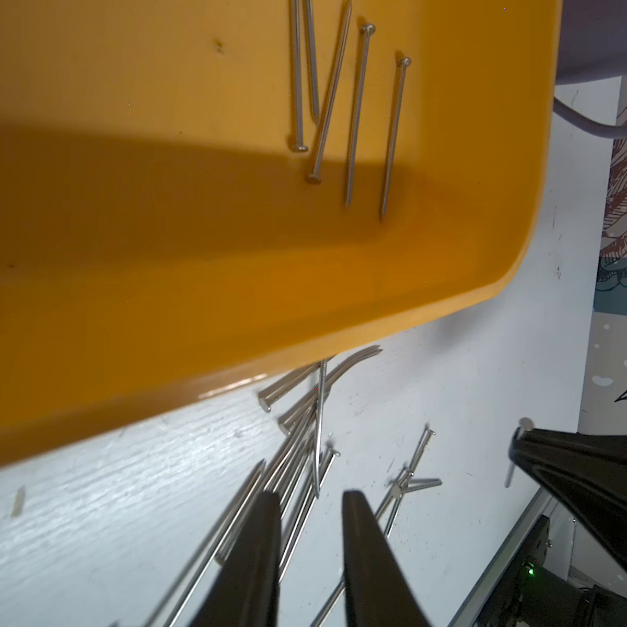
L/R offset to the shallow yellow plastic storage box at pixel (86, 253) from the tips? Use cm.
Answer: Looks like 6.6 centimeters left.
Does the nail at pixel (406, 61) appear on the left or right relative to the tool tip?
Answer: The nail at pixel (406, 61)? right.
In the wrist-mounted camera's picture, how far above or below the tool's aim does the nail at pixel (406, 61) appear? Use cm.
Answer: Moving 11.0 centimeters up aligns it.
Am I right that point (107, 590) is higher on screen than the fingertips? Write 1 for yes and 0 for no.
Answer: 0.
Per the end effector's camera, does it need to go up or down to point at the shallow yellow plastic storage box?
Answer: Up, in the image.
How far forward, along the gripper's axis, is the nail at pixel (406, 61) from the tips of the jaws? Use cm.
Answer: 14.4 centimeters in the pointing direction.
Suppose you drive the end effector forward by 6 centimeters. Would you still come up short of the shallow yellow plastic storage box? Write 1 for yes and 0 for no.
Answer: 0
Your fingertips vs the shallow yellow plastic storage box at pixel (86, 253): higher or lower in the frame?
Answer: In the frame, the fingertips appear lower than the shallow yellow plastic storage box at pixel (86, 253).
